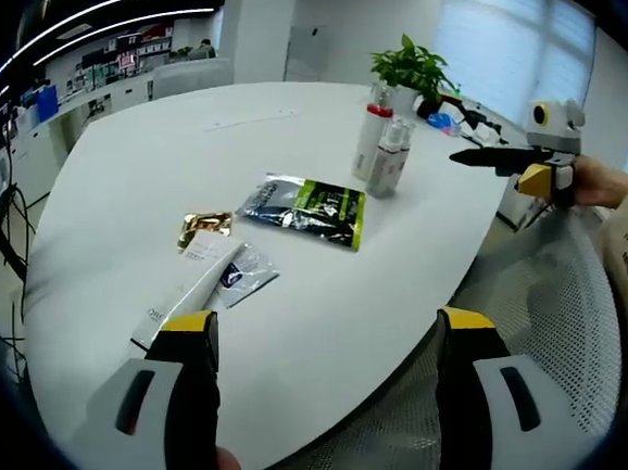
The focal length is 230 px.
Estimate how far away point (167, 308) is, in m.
0.148
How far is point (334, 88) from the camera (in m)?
1.114
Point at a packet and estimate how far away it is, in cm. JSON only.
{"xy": [317, 208], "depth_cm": 30.8}
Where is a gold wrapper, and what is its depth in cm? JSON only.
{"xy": [216, 223], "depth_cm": 26.6}
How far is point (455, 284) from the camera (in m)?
0.244
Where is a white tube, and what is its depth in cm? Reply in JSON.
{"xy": [209, 253], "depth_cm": 21.4}
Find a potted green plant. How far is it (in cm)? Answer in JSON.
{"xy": [410, 68], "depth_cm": 79.5}
